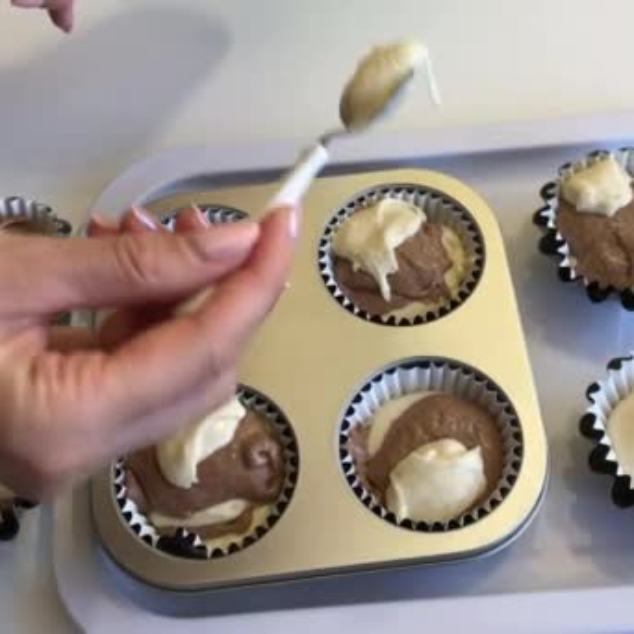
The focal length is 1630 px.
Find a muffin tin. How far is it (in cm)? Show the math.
Position in the image: (332, 380)
Opposite edges: (240, 584), (481, 199)
Size in pixels = sqrt((481 - 240)^2 + (584 - 199)^2) = 454 px
Actual size ≈ 16.8 cm
Depth = focal length * actual size / size in pixels = 1630 * 16.8 / 454 = 60.3 cm
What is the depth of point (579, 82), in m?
0.692
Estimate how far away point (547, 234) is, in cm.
63.1
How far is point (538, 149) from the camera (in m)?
0.666
